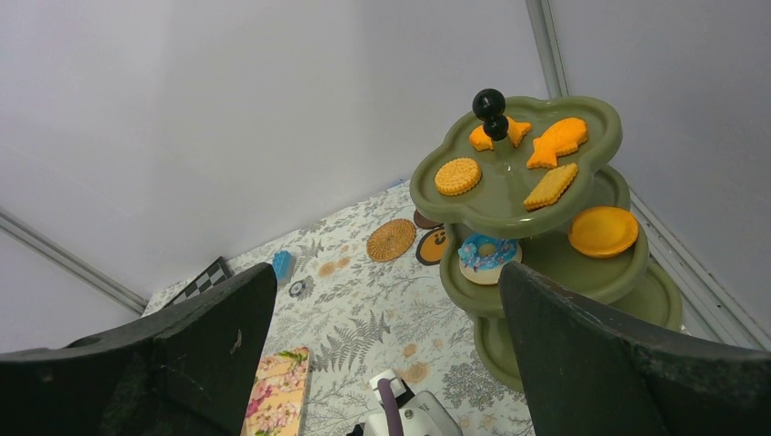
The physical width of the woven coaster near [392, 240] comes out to 10.6 cm.
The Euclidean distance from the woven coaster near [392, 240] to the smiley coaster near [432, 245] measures 9.5 cm.
